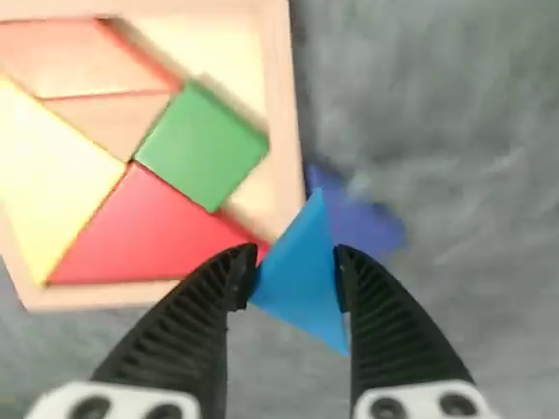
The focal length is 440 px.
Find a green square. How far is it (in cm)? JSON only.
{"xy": [201, 147], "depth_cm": 16.9}
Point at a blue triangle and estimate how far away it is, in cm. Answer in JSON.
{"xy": [304, 265], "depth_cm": 12.1}
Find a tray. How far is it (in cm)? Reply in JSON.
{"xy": [278, 71], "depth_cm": 16.0}
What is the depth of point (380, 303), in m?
0.104
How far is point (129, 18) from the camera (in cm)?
15.5
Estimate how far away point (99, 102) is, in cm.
16.3
